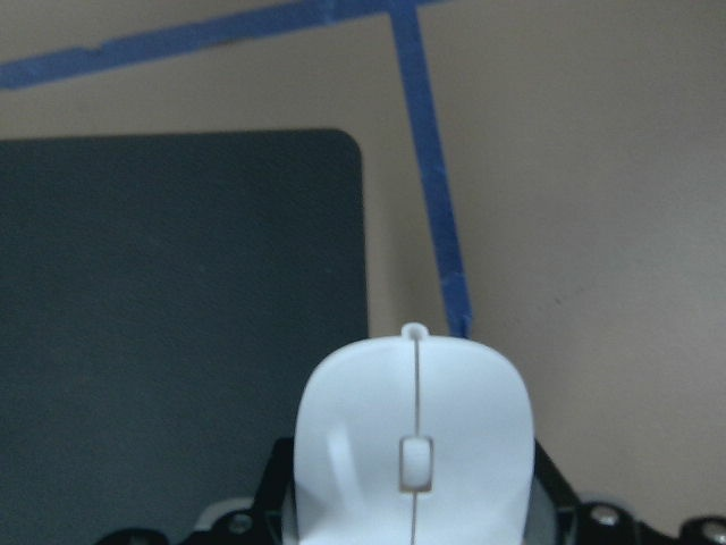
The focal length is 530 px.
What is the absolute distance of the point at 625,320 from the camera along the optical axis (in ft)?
0.673

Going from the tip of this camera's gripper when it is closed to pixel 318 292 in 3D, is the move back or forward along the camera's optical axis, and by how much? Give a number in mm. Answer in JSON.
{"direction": "forward", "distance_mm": 42}

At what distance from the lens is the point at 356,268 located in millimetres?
200

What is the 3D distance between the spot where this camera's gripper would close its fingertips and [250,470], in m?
0.082

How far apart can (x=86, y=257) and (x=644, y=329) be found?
216mm

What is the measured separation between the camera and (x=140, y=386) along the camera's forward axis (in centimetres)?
20.7

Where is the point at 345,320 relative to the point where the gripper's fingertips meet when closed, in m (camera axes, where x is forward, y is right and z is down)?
(0.043, -0.019, -0.039)

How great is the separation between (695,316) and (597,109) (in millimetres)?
89

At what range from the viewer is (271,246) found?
199 mm

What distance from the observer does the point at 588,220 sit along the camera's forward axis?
7.82 inches

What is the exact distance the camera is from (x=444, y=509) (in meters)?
0.126

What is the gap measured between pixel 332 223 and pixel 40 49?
4.77 inches

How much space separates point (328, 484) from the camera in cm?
12.6

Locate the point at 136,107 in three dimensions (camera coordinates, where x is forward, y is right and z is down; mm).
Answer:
(191, -83, -60)

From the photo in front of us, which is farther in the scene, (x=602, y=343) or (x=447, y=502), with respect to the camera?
(x=602, y=343)

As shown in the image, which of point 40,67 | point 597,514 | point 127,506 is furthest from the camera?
point 127,506

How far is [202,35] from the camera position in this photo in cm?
18.6

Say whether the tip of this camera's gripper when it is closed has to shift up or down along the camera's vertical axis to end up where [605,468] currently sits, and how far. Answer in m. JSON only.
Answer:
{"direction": "down", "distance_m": 0.023}

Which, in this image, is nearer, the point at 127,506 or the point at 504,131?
the point at 504,131

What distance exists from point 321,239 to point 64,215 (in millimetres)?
96

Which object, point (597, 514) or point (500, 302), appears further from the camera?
point (500, 302)

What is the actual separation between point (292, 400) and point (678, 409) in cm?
15.6

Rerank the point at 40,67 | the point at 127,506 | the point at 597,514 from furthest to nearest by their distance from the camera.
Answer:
the point at 127,506 > the point at 40,67 > the point at 597,514

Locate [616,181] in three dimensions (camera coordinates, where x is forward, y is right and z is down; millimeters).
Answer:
(196, 93, -34)

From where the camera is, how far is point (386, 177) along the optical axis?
19.5cm

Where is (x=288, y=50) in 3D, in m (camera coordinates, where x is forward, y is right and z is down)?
(0.188, -0.027, -0.079)

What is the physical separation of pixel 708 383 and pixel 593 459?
2.15 inches
